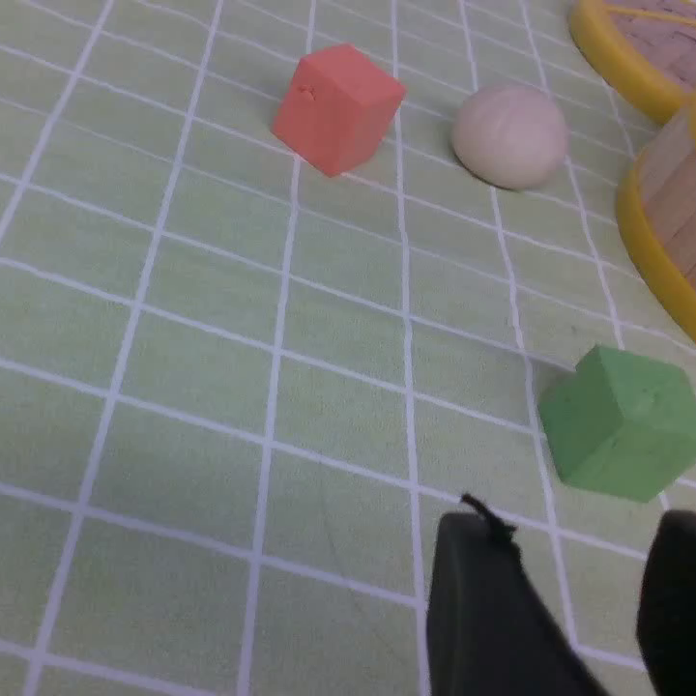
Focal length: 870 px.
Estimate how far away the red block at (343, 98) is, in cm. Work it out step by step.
Real span ≈ 4.8 cm
Edge pixels: (300, 154), (372, 62)
Span in pixels = sqrt((372 - 300)^2 + (154 - 62)^2) = 117 px
Distance from the camera = focal length * real span / span in pixels = 870 * 4.8 / 117 = 35.7 cm
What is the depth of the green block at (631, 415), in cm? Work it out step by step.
Real span ≈ 5.7 cm
Edge pixels: (559, 477), (683, 372)
Span in pixels = sqrt((683 - 559)^2 + (477 - 372)^2) = 162 px
Distance from the camera = focal length * real span / span in pixels = 870 * 5.7 / 162 = 30.6 cm
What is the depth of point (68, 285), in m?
0.284
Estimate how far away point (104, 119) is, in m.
0.347
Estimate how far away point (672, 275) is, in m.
0.396
